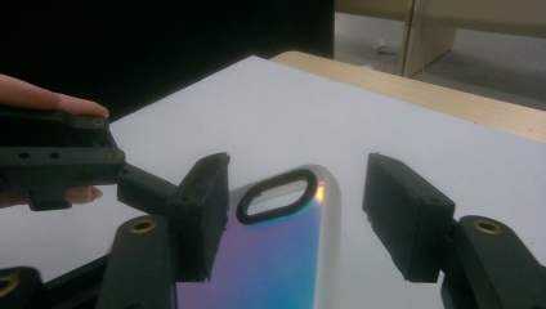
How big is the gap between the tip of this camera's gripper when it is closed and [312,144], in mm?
212

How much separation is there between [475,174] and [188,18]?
1.08 m

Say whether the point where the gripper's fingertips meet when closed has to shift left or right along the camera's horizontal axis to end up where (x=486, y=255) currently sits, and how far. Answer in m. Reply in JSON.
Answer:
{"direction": "right", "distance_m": 0.032}

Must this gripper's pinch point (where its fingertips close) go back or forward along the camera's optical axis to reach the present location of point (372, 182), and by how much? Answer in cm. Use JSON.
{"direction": "back", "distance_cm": 2.2}

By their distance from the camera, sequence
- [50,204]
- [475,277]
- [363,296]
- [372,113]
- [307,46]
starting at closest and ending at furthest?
[475,277] < [50,204] < [363,296] < [372,113] < [307,46]

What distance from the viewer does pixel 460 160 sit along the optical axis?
0.27 m

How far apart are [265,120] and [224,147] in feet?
0.23

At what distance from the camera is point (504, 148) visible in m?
0.27

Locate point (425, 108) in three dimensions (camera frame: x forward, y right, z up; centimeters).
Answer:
(34.1, 18.7, 5.6)

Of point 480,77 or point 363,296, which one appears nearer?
point 363,296

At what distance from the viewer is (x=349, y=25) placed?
2.54 meters

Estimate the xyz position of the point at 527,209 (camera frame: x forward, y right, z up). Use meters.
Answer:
(0.219, 0.200, -0.043)

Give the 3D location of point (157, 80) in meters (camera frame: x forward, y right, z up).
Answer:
(0.977, -0.403, 0.261)

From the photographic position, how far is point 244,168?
30.5 cm

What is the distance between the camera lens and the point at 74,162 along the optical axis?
0.407ft

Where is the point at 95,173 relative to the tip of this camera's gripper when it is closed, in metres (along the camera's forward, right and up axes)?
(0.020, -0.093, -0.002)

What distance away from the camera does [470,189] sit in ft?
0.79

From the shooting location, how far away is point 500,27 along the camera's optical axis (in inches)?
48.55

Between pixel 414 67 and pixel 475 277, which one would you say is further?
pixel 414 67

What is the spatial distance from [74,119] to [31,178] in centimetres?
3.3

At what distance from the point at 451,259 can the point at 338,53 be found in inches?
88.17

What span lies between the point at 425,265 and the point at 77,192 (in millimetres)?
151

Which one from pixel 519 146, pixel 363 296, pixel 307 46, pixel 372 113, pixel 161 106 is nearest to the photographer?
pixel 363 296

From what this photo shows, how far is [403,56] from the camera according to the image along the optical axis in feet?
5.25

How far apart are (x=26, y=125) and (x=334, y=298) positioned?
0.647 feet

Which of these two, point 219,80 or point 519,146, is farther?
point 219,80

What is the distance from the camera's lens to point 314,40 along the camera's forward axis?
1.47 meters
